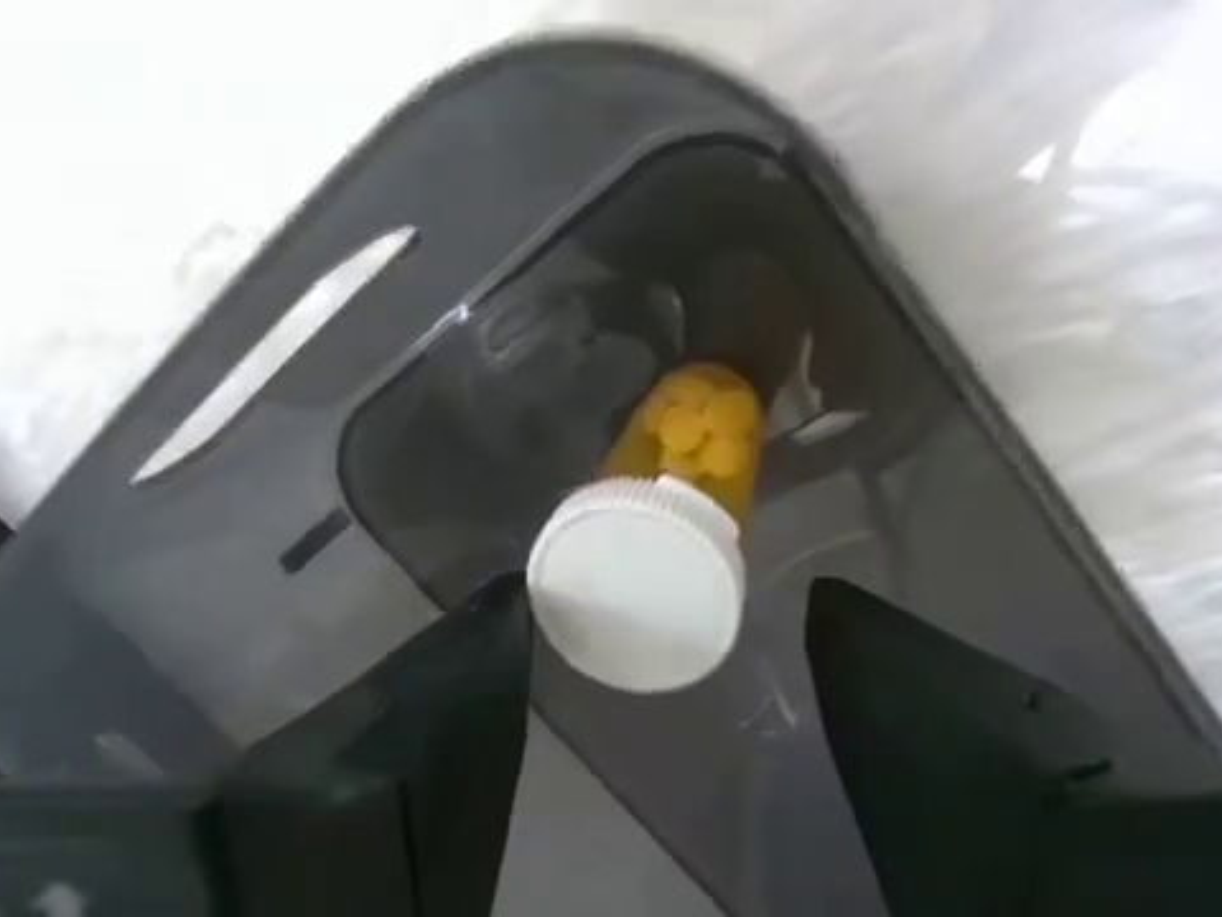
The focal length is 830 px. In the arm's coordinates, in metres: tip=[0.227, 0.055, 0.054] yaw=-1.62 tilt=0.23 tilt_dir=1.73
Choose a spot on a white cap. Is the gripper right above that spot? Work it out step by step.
White cap: at (642, 587)
Where the gripper would land: (674, 610)
Offset right in the image ≈ -0.003 m
Offset up in the image ≈ 0.007 m
Image right, in the arm's axes = (cos(yaw), sin(yaw)) = (cos(-1.62), sin(-1.62)) = (-0.049, -0.999)
Image up, in the arm's axes = (-sin(yaw), cos(yaw)) = (0.999, -0.049)
Move = offset right × image right + offset up × image up = -0.003 × (-0.049, -0.999) + 0.007 × (0.999, -0.049) = (0.007, 0.003) m
Goal = tip + move = (0.227, 0.055) + (0.007, 0.003) = (0.234, 0.058) m
Length of the move = √(0.007² + 0.003²) = 0.008 m
Lined up (within 0.02 m)? 0.008 < 0.02, so yes
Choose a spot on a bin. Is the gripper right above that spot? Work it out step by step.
Bin: at (416, 306)
Where the gripper would land: (674, 610)
Offset right in the image ≈ -0.062 m
Offset up in the image ≈ 0.025 m
Image right, in the arm's axes = (cos(yaw), sin(yaw)) = (cos(-1.62), sin(-1.62)) = (-0.049, -0.999)
Image up, in the arm's axes = (-sin(yaw), cos(yaw)) = (0.999, -0.049)
Move = offset right × image right + offset up × image up = -0.062 × (-0.049, -0.999) + 0.025 × (0.999, -0.049) = (0.028, 0.061) m
Goal = tip + move = (0.227, 0.055) + (0.028, 0.061) = (0.255, 0.116) m
Length of the move = √(0.028² + 0.061²) = 0.067 m
Lined up (within 0.02 m)? 0.067 ≥ 0.02, so no
